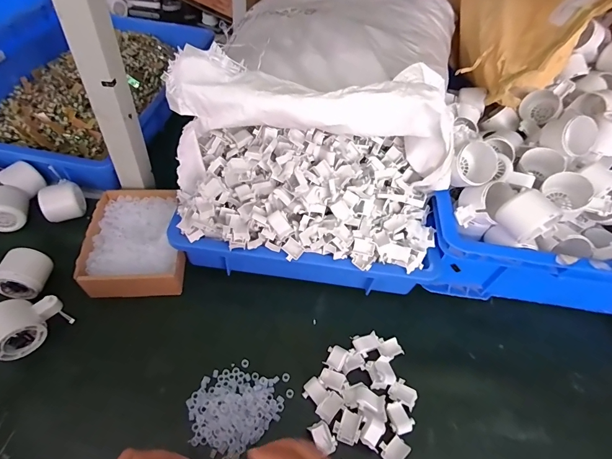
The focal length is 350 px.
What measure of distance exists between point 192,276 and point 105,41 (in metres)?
0.33

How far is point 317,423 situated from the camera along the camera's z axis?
413 mm

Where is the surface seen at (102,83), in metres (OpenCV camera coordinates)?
(-0.256, -0.183, 0.422)

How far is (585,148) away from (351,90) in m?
0.39

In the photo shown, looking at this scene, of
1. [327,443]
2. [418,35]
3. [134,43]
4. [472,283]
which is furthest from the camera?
[134,43]

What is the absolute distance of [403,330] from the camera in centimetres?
51.0

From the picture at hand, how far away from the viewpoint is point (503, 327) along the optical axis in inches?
20.74

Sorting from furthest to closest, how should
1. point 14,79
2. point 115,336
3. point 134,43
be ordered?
1. point 134,43
2. point 14,79
3. point 115,336

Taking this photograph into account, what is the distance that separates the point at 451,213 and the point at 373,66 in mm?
227

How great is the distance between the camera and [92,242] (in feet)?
1.60

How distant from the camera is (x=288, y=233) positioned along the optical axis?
0.46 metres

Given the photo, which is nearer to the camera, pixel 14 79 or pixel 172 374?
pixel 172 374

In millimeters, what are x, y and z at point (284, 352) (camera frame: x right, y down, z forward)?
(-30, 165, 466)

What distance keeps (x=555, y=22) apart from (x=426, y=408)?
2.031ft

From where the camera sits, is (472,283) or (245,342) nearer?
(245,342)

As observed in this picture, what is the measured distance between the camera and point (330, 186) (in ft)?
1.50

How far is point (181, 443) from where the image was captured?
0.38 meters

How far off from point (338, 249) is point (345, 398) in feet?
0.61

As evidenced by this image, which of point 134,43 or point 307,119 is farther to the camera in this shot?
point 134,43

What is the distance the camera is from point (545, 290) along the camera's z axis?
53.4cm

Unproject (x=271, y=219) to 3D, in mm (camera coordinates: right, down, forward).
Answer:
(-45, -12, 441)

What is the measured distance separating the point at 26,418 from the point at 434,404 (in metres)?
0.48

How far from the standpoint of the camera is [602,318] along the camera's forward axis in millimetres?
564
